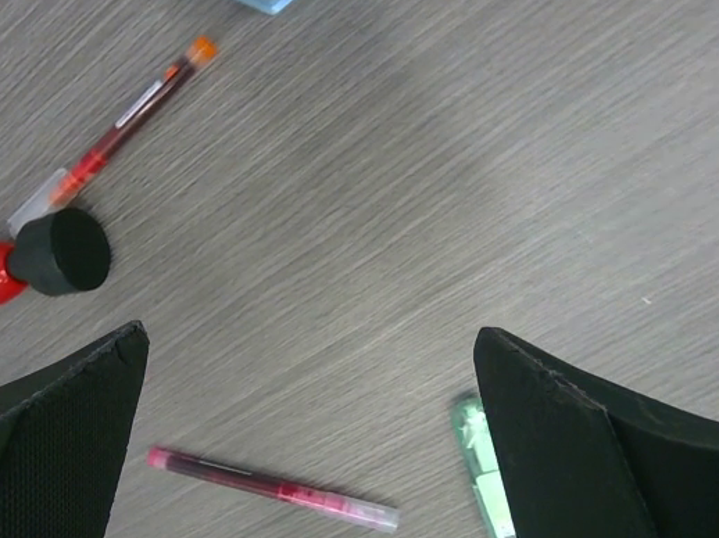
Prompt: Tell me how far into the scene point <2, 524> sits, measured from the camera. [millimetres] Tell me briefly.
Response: Around 77 mm.

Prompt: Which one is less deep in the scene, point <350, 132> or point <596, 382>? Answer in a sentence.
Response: Point <596, 382> is nearer.

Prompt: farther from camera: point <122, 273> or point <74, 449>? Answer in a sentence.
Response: Point <122, 273> sits farther back.

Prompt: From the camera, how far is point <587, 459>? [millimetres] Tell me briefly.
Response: About 92 mm from the camera.

